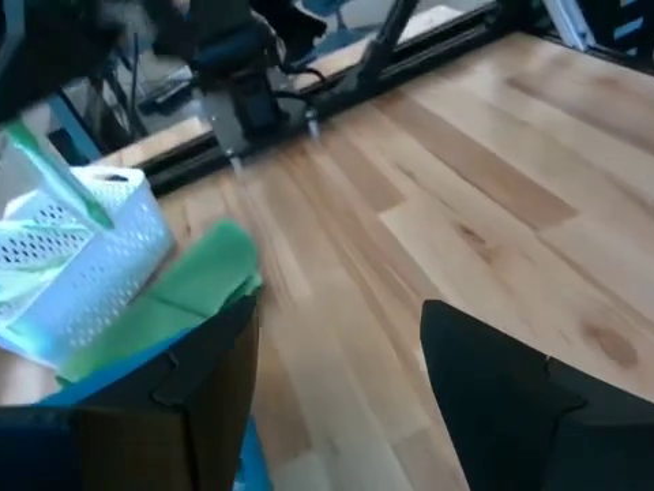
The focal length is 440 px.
How far is point (21, 81) from where the picture was taken? Tell me briefly.
Answer: From the lens, point (21, 81) is about 22.2 cm away.
Depth estimate for point (296, 347), please. Tell me briefly.
Answer: In this image, the depth of point (296, 347) is roughly 34.1 cm.
Estimate depth: point (438, 378). Tell me briefly.
Answer: The distance from the camera to point (438, 378) is 9.6 cm.
Work out how far point (349, 401) is from the camera's viewpoint. Tell me briefly.
Answer: The estimated depth of point (349, 401) from the camera is 30.0 cm.
Looking at this photo, what's the depth of point (101, 314)? Tell me briefly.
Answer: The depth of point (101, 314) is 38.6 cm.
